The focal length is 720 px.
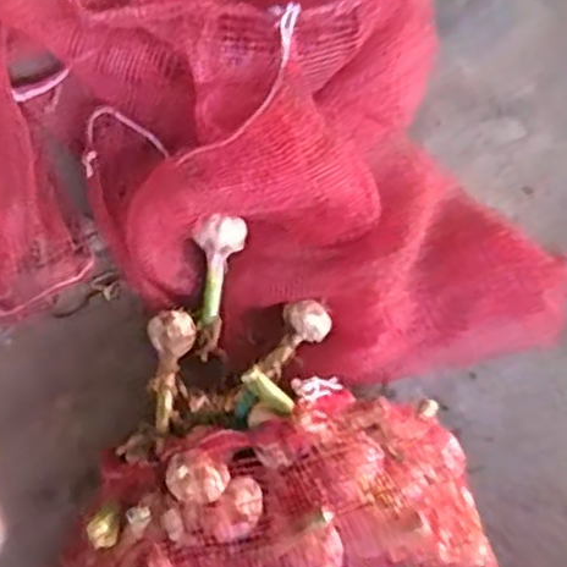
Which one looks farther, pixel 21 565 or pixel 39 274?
pixel 21 565

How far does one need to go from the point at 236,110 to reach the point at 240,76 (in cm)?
3.8

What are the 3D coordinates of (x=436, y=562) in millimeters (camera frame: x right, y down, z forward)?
(125, 235, 640)

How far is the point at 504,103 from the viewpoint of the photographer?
910 mm

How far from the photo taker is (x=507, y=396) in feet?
2.783

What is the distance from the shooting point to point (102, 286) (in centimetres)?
80.7

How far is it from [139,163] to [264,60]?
0.620 ft

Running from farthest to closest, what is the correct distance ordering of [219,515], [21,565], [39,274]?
[21,565], [39,274], [219,515]

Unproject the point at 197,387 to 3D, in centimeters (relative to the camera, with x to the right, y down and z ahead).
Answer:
(-9.6, 11.4, 78.4)

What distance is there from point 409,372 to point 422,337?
0.137 feet

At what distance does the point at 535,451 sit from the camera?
84.5cm

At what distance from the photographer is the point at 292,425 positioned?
0.638m

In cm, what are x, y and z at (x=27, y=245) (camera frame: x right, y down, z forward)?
(-28.1, -4.2, 75.4)

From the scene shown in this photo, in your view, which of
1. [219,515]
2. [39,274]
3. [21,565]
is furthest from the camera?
[21,565]

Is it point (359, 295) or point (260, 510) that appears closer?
point (260, 510)

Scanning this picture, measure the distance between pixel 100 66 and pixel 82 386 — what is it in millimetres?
372

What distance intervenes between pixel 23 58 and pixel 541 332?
0.660 metres

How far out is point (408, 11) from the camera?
0.796 metres

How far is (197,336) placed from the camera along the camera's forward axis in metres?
0.780

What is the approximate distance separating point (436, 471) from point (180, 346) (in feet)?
0.925

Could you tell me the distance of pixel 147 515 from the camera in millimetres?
634

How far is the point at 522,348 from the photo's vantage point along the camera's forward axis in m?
0.836

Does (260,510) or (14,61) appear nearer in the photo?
(260,510)
